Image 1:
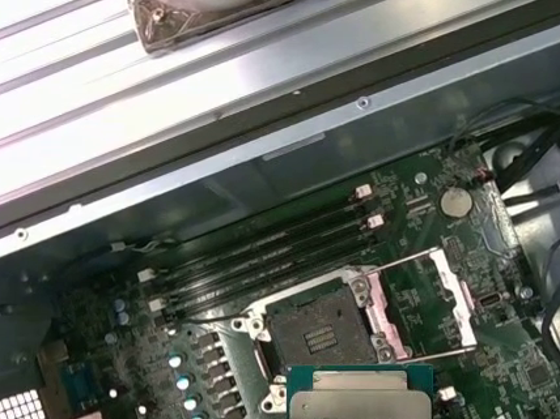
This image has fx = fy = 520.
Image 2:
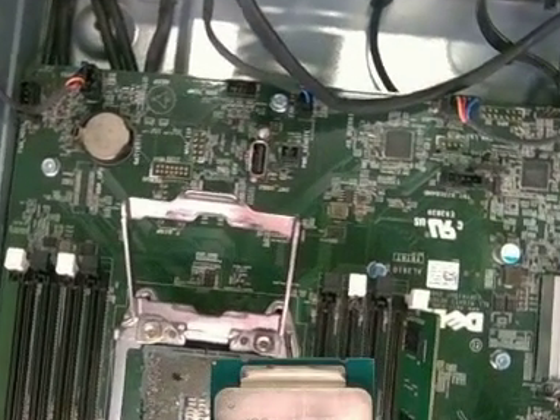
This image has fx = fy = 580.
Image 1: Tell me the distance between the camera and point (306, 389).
156 mm
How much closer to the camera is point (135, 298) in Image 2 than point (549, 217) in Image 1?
104 mm
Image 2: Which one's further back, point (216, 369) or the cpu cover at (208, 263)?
the cpu cover at (208, 263)
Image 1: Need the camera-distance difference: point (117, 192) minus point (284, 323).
-128 mm
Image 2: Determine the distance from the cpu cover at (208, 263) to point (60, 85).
100 mm
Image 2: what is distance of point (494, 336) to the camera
240 mm
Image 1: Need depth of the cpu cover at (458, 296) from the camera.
275 mm
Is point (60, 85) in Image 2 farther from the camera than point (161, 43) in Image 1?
nope
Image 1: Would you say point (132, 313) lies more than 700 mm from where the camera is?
nope
